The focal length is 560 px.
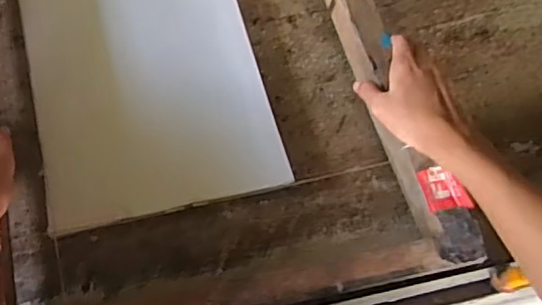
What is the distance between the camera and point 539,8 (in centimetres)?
65.5

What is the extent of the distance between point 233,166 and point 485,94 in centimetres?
27.2

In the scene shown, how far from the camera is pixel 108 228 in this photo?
47.8 cm

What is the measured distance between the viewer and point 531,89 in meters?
0.62

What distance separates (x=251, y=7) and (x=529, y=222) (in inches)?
13.02

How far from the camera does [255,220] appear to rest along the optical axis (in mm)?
511

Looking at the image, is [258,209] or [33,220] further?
[258,209]

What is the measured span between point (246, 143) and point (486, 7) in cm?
31.7

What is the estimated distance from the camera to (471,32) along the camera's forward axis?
631 mm

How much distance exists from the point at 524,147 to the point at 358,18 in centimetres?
20.3

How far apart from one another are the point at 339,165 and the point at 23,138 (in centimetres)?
29.7

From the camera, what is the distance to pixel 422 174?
50.5cm

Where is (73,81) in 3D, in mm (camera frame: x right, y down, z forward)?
(-191, -68, 511)

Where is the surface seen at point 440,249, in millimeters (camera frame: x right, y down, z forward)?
(130, 77, 483)

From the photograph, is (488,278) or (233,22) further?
(233,22)

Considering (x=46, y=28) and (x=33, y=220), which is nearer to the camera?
(x=33, y=220)

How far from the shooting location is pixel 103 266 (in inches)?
18.48

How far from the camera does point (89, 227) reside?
0.47 meters

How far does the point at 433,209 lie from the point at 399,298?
0.256 feet

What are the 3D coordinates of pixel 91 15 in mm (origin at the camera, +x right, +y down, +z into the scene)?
(-181, -138, 531)

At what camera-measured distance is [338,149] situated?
0.55 meters
